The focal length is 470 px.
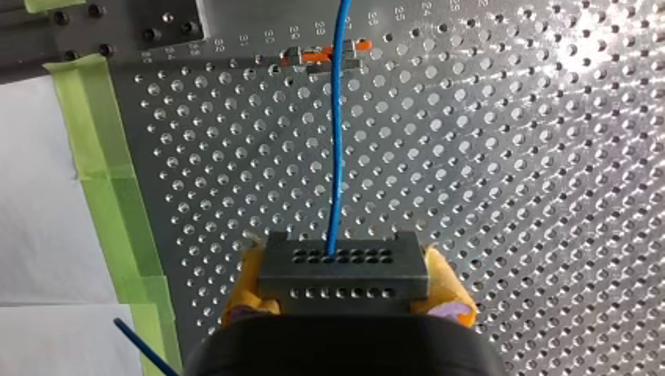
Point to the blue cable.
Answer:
[337, 141]

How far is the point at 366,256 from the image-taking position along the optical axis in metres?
0.119

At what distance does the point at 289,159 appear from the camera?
387 mm

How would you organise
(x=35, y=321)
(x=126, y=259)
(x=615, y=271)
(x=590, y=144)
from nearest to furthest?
(x=590, y=144) → (x=615, y=271) → (x=126, y=259) → (x=35, y=321)

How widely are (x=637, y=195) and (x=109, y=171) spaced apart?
1.411ft

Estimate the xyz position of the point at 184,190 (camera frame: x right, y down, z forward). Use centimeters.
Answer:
(-12.8, -0.9, 40.3)

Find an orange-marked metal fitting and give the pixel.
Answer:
(327, 55)

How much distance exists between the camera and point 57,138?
40.1cm

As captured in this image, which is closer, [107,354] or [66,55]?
[66,55]

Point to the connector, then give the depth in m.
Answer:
(342, 262), 0.120 m

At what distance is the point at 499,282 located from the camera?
40.2 cm

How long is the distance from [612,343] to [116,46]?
47.8 cm

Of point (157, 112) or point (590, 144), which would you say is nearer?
point (590, 144)

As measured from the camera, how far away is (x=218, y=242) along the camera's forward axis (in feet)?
1.354

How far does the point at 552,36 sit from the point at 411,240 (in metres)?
0.290

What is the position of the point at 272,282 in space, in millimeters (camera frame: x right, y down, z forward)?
(-15, 20, 115)

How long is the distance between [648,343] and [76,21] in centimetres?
53.9

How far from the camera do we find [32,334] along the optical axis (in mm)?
460

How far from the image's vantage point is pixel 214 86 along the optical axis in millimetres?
377

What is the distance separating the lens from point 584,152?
0.364m
